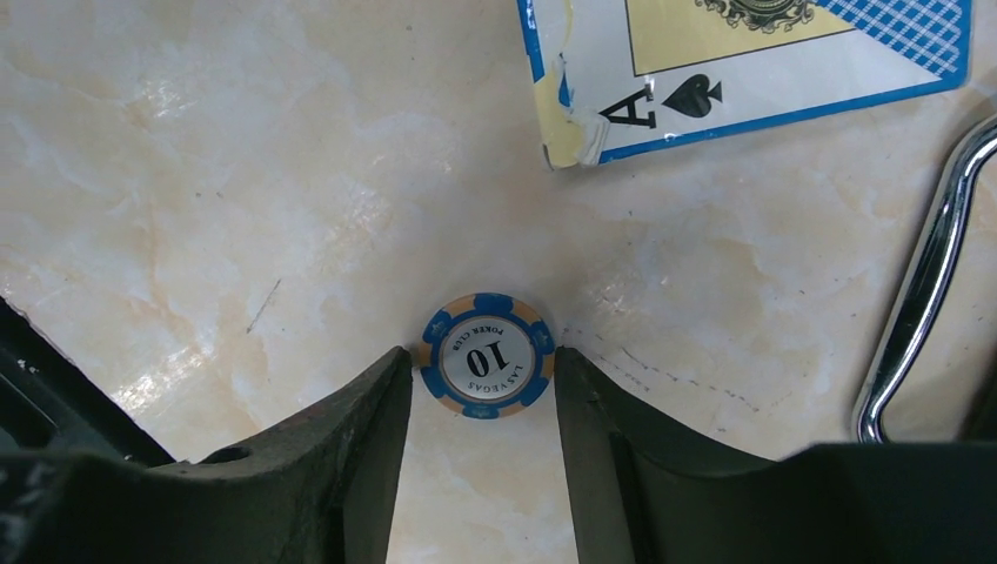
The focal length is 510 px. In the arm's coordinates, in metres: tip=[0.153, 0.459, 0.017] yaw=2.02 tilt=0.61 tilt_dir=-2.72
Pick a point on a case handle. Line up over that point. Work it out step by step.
Case handle: at (929, 270)
Going straight down, the gripper lands at: (485, 355)
Gap right in the picture: about 0.121 m
Gap up in the picture: about 0.028 m
Picture right, in the arm's axes = (cos(yaw), sin(yaw)) = (cos(2.02), sin(2.02)) = (-0.434, 0.901)
Picture up, in the arm's axes = (-sin(yaw), cos(yaw)) = (-0.901, -0.434)
Move = gap right * picture right + gap up * picture up = 0.121 * (-0.434, 0.901) + 0.028 * (-0.901, -0.434) = (-0.078, 0.097) m
Target = tip + move = (0.153, 0.459) + (-0.078, 0.097) = (0.075, 0.556) m
Length of the move = sqrt((-0.078)^2 + 0.097^2) = 0.124 m
Lined up before moving (within 0.02 m)? 0.124 >= 0.02, so no
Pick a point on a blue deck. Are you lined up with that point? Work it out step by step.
Blue deck: at (753, 59)
Going straight down, the gripper lands at: (485, 355)
Gap right in the picture: about 0.057 m
Gap up in the picture: about 0.078 m
Picture right, in the arm's axes = (cos(yaw), sin(yaw)) = (cos(2.02), sin(2.02)) = (-0.434, 0.901)
Picture up, in the arm's axes = (-sin(yaw), cos(yaw)) = (-0.901, -0.434)
Move = gap right * picture right + gap up * picture up = 0.057 * (-0.434, 0.901) + 0.078 * (-0.901, -0.434) = (-0.095, 0.018) m
Target = tip + move = (0.153, 0.459) + (-0.095, 0.018) = (0.058, 0.477) m
Length of the move = sqrt((-0.095)^2 + 0.018^2) = 0.097 m
Lined up (within 0.02 m)? 0.097 >= 0.02, so no
